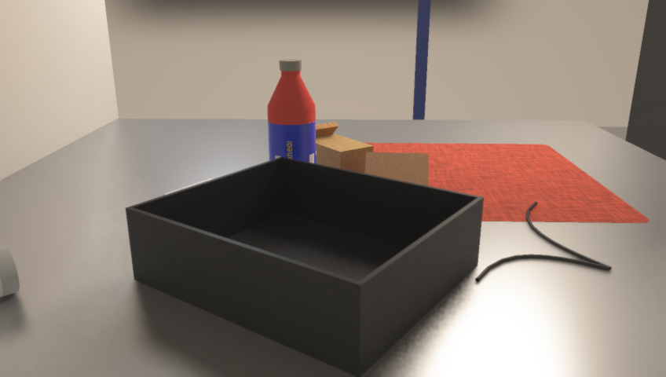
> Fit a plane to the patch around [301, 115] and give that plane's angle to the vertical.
approximately 0 degrees
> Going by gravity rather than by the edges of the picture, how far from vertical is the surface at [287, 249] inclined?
approximately 90 degrees
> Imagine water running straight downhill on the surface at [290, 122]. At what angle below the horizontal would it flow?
approximately 90 degrees
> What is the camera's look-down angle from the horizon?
approximately 18 degrees
